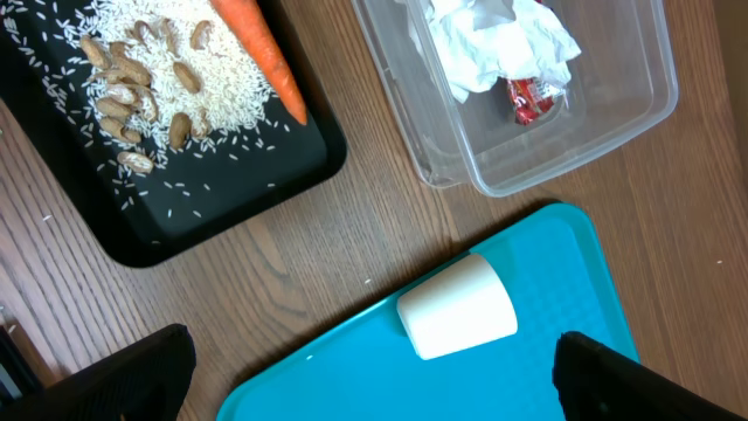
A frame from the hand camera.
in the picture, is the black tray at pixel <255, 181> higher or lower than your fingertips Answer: In the picture, the black tray at pixel <255, 181> appears higher than the fingertips.
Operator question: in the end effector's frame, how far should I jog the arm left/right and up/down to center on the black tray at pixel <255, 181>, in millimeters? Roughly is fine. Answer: The sideways and vertical offset from the gripper's axis to the black tray at pixel <255, 181> is 100 mm to the left and 45 mm down.
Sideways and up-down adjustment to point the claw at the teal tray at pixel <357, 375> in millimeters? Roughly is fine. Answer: Move 17 mm to the left and 227 mm down.
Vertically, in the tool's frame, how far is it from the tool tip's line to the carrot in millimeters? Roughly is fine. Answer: Estimate: 66 mm up.
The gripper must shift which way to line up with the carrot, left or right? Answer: I'd say left.
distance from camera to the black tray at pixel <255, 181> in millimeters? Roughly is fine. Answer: I'd say 317 mm.
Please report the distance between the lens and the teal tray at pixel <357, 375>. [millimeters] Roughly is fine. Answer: Close to 361 mm.
